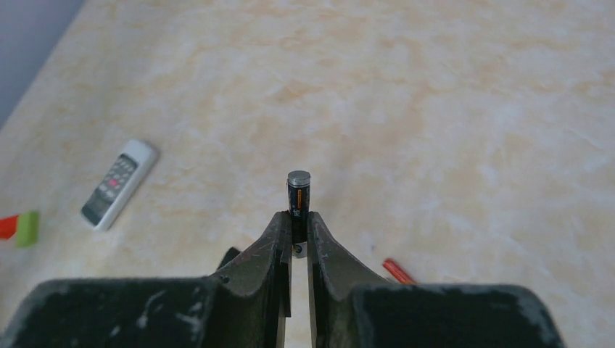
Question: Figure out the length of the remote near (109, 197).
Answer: 13 cm

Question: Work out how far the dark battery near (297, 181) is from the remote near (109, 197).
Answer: 40 cm

